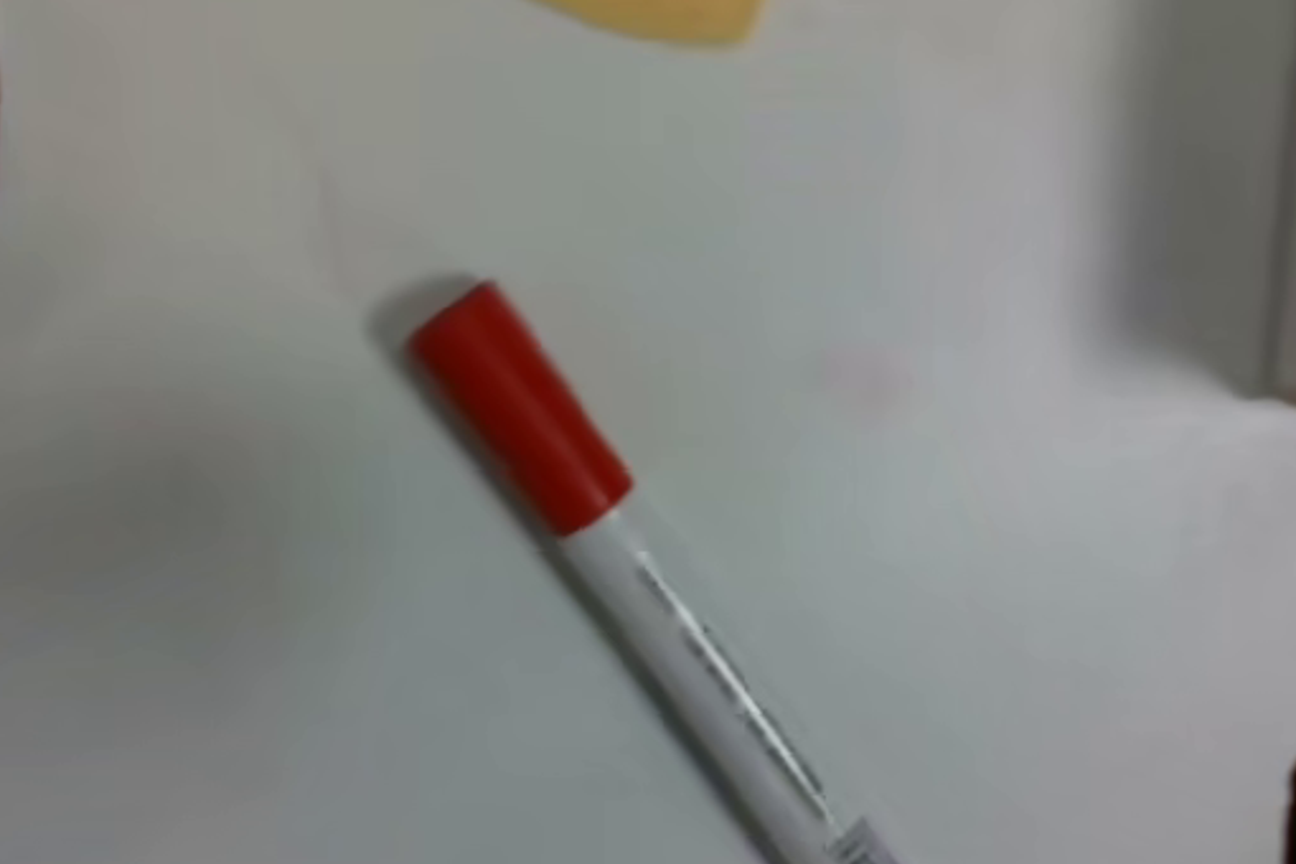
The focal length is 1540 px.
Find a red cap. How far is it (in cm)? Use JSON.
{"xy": [476, 346], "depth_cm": 23.9}
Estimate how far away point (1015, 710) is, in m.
0.280
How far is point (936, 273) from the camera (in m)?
0.264
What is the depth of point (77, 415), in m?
0.236
